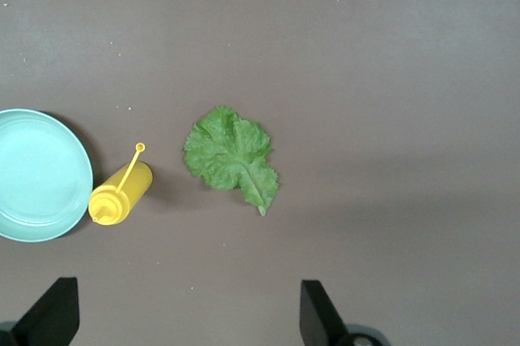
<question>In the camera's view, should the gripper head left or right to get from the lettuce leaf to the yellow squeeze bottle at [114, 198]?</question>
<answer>left</answer>
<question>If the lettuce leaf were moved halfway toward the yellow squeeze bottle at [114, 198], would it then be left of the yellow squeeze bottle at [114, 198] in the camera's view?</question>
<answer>no</answer>
